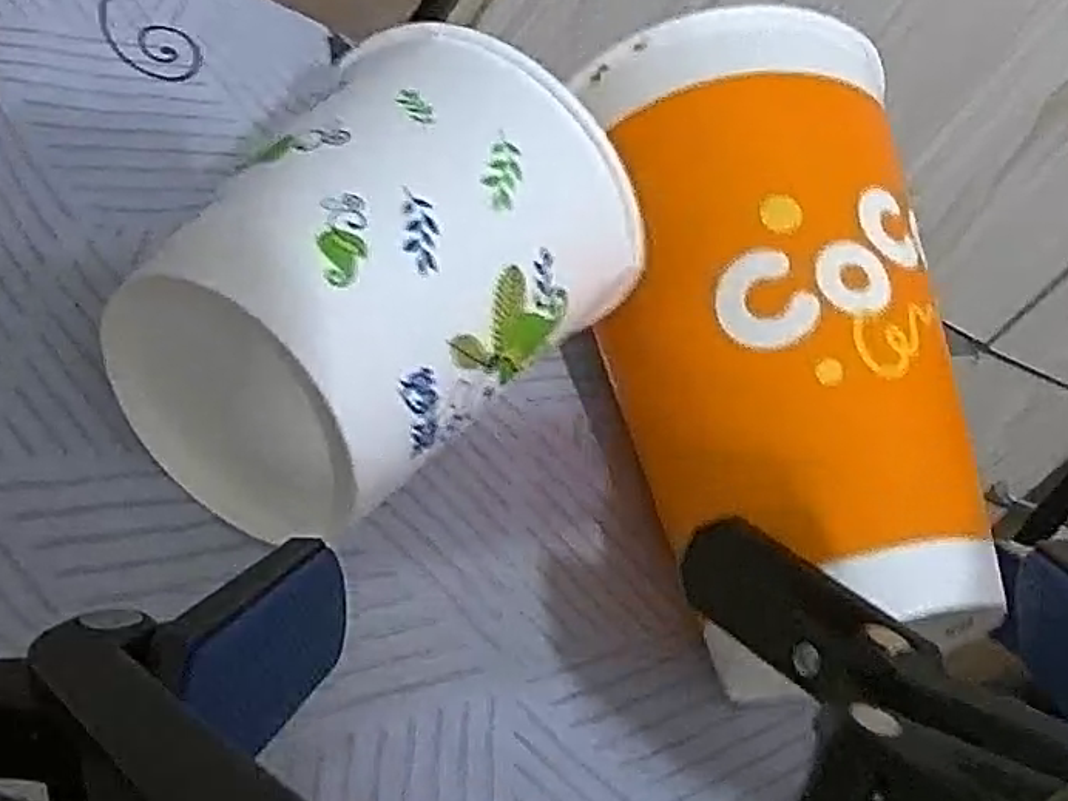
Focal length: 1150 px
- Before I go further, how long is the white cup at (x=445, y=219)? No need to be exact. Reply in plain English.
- Around 9 centimetres, longest side.
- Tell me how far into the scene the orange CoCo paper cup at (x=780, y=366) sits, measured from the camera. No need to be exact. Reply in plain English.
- Its depth is about 20 centimetres.
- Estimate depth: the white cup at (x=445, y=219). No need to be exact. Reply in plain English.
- It's 17 centimetres away.
